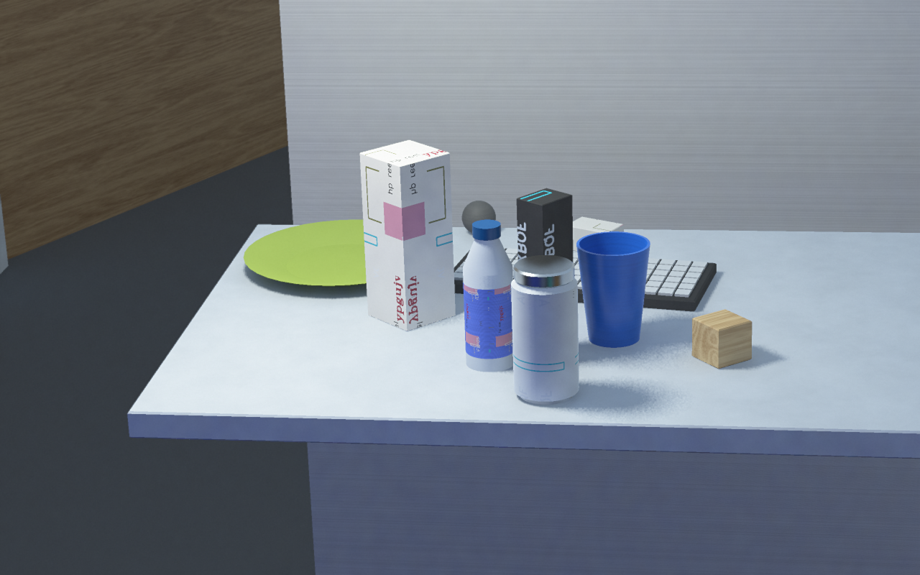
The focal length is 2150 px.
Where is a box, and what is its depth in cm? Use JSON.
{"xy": [408, 234], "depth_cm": 236.2}
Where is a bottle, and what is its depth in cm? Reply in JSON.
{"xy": [488, 300], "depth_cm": 225.1}
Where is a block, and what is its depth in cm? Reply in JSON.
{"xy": [721, 338], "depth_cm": 225.5}
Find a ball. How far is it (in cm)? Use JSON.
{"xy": [477, 213], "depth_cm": 267.5}
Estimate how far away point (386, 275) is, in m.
2.40
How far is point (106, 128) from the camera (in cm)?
563.9
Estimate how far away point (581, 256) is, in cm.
230.7
